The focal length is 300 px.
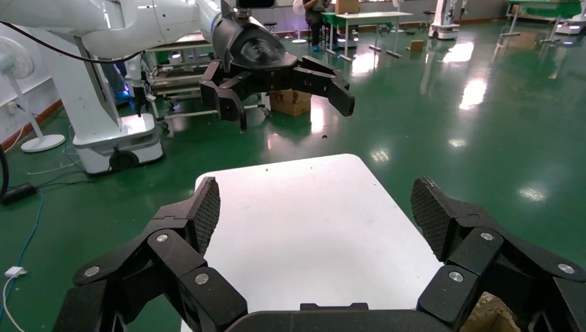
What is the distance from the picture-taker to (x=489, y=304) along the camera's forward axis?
30.5 centimetres

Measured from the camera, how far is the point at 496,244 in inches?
3.65

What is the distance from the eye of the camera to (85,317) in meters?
0.07

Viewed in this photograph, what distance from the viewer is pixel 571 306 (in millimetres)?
77

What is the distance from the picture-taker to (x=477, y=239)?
95 millimetres

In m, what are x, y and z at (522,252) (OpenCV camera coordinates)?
(0.070, 0.026, 0.092)

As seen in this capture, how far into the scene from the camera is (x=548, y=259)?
0.09 meters

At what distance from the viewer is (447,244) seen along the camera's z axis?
0.379ft

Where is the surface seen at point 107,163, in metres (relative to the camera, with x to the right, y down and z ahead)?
(-1.132, -0.036, 1.806)

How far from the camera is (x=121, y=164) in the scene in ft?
6.00

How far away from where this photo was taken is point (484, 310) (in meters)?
0.30
